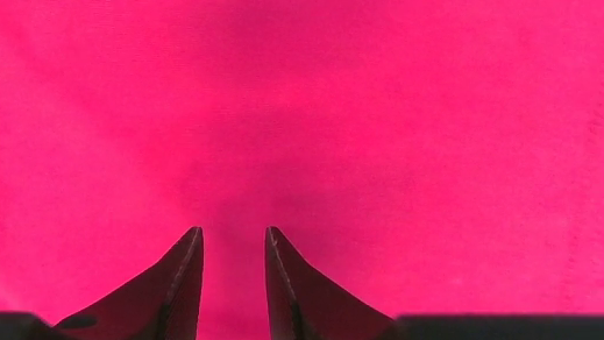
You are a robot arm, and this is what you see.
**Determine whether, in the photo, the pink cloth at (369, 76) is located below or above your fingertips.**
Above

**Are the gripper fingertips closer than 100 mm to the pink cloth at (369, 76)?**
Yes

